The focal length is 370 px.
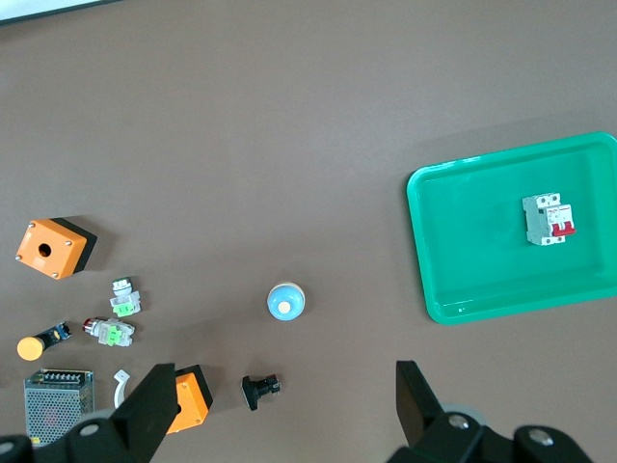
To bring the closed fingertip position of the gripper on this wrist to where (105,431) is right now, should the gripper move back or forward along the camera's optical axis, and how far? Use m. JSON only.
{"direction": "back", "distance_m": 0.061}

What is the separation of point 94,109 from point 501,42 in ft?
2.215

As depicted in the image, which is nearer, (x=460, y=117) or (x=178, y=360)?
(x=460, y=117)

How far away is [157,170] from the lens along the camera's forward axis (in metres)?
0.633

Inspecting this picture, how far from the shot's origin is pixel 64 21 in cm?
60.9

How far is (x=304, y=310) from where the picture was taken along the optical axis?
2.143ft

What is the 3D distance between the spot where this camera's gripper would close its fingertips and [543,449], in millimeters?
100

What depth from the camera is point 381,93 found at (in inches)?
23.76

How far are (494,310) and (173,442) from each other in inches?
24.67

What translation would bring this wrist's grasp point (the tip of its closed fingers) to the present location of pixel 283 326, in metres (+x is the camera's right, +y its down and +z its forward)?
(-0.036, 0.105, 0.495)

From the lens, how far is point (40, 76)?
62.2 centimetres

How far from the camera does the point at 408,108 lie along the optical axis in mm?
605

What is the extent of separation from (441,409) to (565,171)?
25.13 inches

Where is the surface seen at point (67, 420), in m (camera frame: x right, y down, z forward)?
(-0.433, 0.332, 0.656)

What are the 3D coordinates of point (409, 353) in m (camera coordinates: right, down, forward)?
(0.173, 0.212, 0.655)

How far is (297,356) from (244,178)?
0.325m

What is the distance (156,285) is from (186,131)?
0.273 m

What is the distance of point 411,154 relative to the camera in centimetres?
61.4

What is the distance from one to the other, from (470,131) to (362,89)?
18.9cm

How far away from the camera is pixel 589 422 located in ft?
2.153

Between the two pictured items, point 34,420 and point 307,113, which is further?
point 34,420

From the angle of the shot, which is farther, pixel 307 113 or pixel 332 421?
pixel 332 421

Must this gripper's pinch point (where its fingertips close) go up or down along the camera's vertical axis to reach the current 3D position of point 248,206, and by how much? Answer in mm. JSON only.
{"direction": "up", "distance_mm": 104}

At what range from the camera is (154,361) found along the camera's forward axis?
0.676 metres

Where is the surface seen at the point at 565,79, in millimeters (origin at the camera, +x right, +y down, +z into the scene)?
(407, -245, 590)
